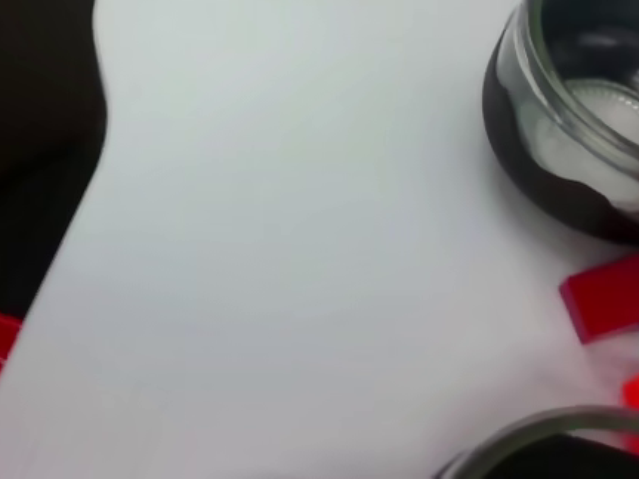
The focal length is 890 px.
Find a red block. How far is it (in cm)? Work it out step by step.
Position in the image: (621, 294)
Edges: (612, 263), (632, 325)
Span in pixels = √((632 − 612)² + (325 − 263)²) = 65 px
Physical span ≈ 1.5 cm
Distance = focal length × physical span ÷ span in pixels = 890 × 1.5 ÷ 65 = 20.5 cm
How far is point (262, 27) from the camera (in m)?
0.261
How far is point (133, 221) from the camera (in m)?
0.230
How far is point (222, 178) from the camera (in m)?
0.237
